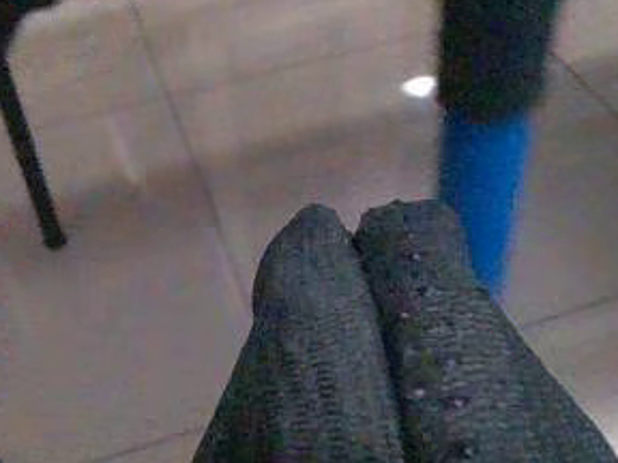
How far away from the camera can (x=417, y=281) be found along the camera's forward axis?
7.6 centimetres

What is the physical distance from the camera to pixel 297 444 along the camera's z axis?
0.062 metres

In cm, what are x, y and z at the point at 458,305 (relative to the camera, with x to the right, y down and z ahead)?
(1.3, 0.6, 7.4)

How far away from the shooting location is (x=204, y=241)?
3.130 feet

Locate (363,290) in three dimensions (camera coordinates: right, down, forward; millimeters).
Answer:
(5, 5, 73)

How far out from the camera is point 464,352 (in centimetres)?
6.8

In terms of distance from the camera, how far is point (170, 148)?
1.047m

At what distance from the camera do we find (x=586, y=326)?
86.0 centimetres

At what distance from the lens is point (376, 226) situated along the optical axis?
3.62 inches

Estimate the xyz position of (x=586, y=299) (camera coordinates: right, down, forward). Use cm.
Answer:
(28.1, 6.7, 88.4)

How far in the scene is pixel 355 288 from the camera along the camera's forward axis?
0.072m

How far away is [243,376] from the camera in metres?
0.073
